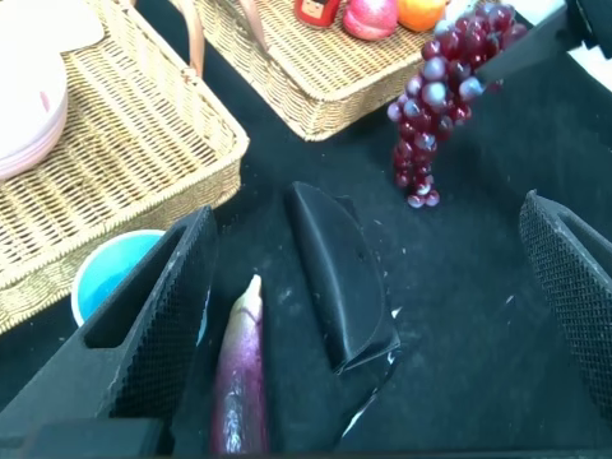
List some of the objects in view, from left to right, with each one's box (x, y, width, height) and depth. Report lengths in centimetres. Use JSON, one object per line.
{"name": "blue cup", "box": [71, 229, 93, 97], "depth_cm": 26.6}
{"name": "wicker basket", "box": [196, 0, 234, 142], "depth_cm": 50.7}
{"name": "purple eggplant", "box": [210, 275, 59, 179], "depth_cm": 28.2}
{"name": "black plastic object", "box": [286, 182, 113, 190], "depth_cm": 34.5}

